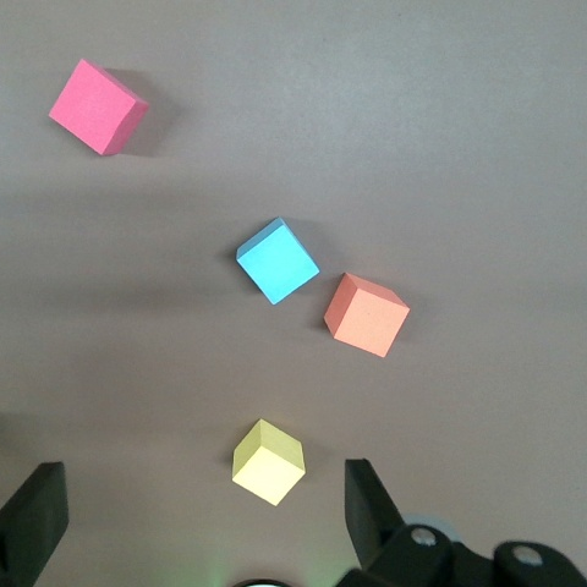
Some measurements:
Query: If the robot turns its camera a little to the right, does the pink block at [97, 109] move toward the middle of the view?
A: yes B: no
Result: B: no
Query: Which edge of the image, right or left, should be trimmed inward to remove the orange block at [366, 314] while keeping the pink block at [97, 109]?
A: left B: right
Result: B: right
Query: From the camera's viewpoint, should the orange block at [366, 314] be moved right or left to close the sideways gap to the teal block at [274, 257]?
A: left B: right
Result: A: left
Query: To nudge the teal block at [274, 257] with the gripper, which way should the gripper head, left or right, from the camera's view?
A: left B: right
Result: B: right
